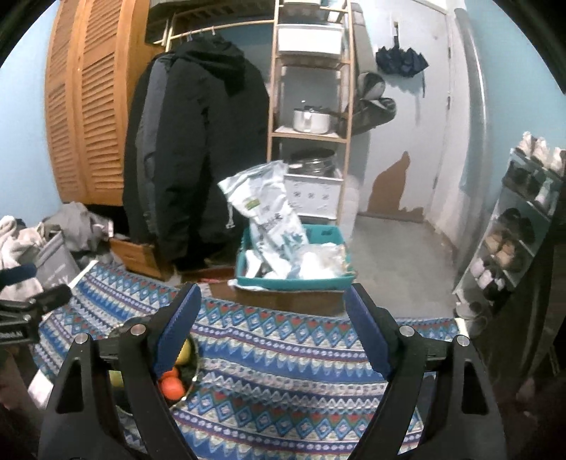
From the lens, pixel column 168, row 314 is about 8 centimeters away.
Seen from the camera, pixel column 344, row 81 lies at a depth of 82 centimeters.
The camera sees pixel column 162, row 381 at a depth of 28 centimeters.
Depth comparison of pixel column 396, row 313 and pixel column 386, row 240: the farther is pixel column 386, row 240.
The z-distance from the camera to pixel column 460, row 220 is 120 centimeters.
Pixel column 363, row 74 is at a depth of 62 centimeters.
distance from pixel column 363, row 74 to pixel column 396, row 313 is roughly 106 centimeters
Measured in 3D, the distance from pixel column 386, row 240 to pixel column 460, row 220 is 66 centimeters.
